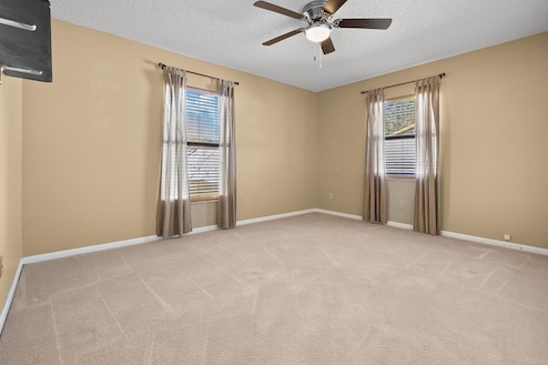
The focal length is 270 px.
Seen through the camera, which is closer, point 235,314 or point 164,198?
point 235,314

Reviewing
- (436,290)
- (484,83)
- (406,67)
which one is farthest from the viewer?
(406,67)

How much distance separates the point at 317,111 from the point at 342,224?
265 centimetres

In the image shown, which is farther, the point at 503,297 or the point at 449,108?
the point at 449,108

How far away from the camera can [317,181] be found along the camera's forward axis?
6.26 m

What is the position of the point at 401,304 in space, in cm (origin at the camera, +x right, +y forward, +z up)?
(98, 219, -93)

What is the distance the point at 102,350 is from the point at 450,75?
5072 millimetres

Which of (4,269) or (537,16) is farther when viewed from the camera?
(537,16)

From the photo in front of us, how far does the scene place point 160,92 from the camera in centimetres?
384

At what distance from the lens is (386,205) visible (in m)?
4.90

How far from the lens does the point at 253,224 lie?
501 centimetres

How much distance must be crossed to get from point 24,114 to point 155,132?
138 cm

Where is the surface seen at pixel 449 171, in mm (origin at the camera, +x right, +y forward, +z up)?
(2637, 4107, 183)

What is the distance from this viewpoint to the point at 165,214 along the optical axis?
3889 millimetres

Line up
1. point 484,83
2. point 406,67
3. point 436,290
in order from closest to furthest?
point 436,290 → point 484,83 → point 406,67

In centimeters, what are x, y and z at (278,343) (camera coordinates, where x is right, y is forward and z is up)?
(3, 174, -97)

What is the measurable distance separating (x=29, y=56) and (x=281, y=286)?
244 centimetres

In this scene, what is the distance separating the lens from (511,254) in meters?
3.37

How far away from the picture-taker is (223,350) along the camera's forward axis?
1.68 metres

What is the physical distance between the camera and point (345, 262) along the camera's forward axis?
309 cm

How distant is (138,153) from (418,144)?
4.20 metres

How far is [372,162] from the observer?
498 centimetres

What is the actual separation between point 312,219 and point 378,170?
1.57 metres
